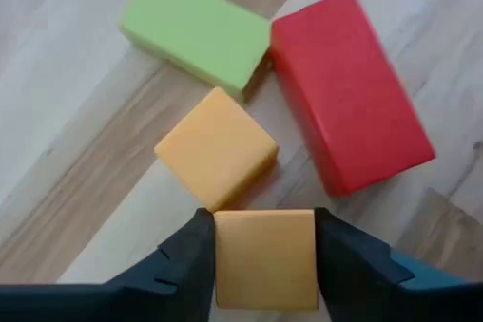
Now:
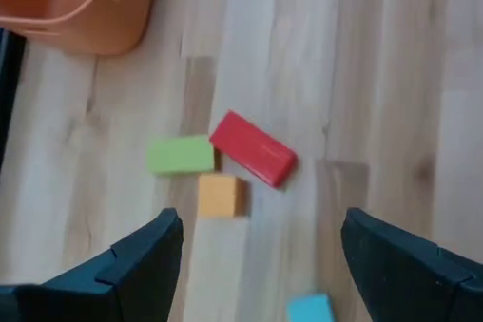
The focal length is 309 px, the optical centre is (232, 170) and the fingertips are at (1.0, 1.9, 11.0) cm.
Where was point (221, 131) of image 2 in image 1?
[302, 18]
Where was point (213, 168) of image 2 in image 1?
[240, 90]
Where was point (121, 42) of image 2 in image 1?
out of view
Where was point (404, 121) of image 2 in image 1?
out of view
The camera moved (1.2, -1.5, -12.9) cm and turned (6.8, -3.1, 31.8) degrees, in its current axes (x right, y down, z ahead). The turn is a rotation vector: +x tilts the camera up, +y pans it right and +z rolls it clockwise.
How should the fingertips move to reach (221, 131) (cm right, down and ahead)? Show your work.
In image 1: (302, 18)
Lens distortion: small
With the camera's turn undone = (302, 18) rotated by (-6.8, 3.1, -31.8) degrees = (237, 41)
Shift in y = 41 - 131 = -90 px
Pixels from centre = 41 - 170 = -129 px
Depth = (focal length × move down - pixels from centre × move ahead) / shift = (309 × (-1.5) - (-129) × (-12.9)) / (-90) = (-463.5 - 1664.1) / (-90) = -2127.6 / (-90) = 23.6 cm
Right of the camera = (x - centre x) × depth / focal length = (221 - 232) × 23.6 / 309 = -0.8 cm
Down from the camera = (y - centre y) × depth / focal length = (131 - 170) × 23.6 / 309 = -3.0 cm
From the fingertips = (right, down, depth) - fingertips = (-0.8, -3.0, 23.6) - (1.0, 1.9, 11.0) = (-1.8, -4.9, 12.6) cm
Would closing now pinch that exact spot? no
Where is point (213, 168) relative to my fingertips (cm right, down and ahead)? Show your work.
In image 1: (240, 90)
Lens distortion: small
With the camera's turn undone = (240, 90) rotated by (-6.8, 3.1, -31.8) degrees = (223, 129)
Shift in y = 129 - 168 = -39 px
Pixels from centre = 129 - 170 = -41 px
Depth = (focal length × move down - pixels from centre × move ahead) / shift = (309 × (-1.5) - (-41) × (-12.9)) / (-39) = (-463.5 - 528.9) / (-39) = -992.4 / (-39) = 25.4 cm
Right of the camera = (x - centre x) × depth / focal length = (213 - 232) × 25.4 / 309 = -1.6 cm
Down from the camera = (y - centre y) × depth / focal length = (168 - 170) × 25.4 / 309 = -0.2 cm
From the fingertips = (right, down, depth) - fingertips = (-1.6, -0.2, 25.4) - (1.0, 1.9, 11.0) = (-2.6, -2.1, 14.4) cm
Would closing now pinch that exact spot? no
